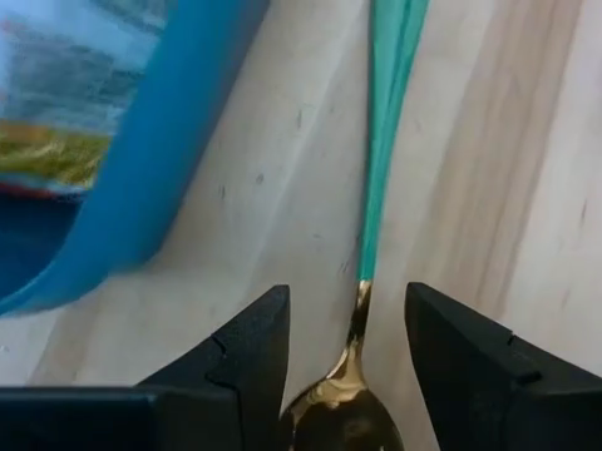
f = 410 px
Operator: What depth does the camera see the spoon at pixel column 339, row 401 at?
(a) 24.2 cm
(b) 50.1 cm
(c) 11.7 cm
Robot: c
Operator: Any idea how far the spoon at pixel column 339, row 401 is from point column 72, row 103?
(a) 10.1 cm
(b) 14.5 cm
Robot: a
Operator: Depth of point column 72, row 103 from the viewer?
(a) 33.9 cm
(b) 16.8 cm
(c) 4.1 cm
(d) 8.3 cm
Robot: d
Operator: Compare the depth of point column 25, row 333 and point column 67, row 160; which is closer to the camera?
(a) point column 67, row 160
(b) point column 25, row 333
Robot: a
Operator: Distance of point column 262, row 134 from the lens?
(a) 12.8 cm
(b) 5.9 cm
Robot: a
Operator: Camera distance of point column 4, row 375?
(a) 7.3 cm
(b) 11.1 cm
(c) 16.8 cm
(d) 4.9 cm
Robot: b
